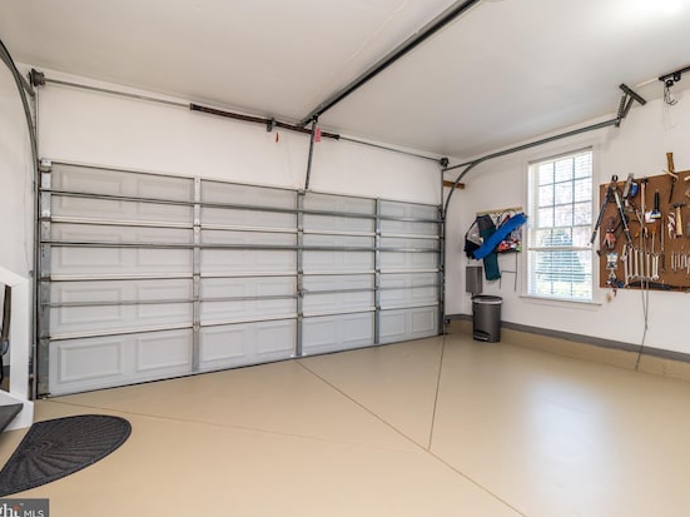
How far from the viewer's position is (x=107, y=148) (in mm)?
3726

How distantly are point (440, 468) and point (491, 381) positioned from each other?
1821 millimetres

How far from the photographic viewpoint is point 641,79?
3.42 meters

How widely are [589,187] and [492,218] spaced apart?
1.45 m

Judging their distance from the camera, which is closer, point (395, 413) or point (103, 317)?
point (395, 413)

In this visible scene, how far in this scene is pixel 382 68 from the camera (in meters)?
3.19

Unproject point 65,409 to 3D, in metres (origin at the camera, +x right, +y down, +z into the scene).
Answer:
(-2.42, 1.32, 3.15)

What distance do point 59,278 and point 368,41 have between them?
3.66m

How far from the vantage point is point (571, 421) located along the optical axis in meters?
2.70

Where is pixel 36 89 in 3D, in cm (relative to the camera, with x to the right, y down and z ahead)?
(-295, -162, 350)

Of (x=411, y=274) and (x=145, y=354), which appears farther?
(x=411, y=274)

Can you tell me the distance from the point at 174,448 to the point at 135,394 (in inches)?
51.9

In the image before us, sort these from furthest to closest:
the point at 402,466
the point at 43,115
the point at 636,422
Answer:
the point at 43,115 > the point at 636,422 > the point at 402,466

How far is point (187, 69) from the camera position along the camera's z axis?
11.5 feet

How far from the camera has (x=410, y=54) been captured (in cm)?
311

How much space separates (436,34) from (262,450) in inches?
134

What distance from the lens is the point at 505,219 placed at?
5408mm

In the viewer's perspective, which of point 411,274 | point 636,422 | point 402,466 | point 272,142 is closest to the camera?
point 402,466

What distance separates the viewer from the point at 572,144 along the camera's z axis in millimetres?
4583

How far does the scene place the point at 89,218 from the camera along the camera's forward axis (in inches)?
144

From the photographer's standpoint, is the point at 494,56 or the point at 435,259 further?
the point at 435,259

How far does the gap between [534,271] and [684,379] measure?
6.91ft

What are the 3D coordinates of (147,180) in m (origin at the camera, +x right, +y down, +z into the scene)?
(-2.14, -0.84, 3.89)
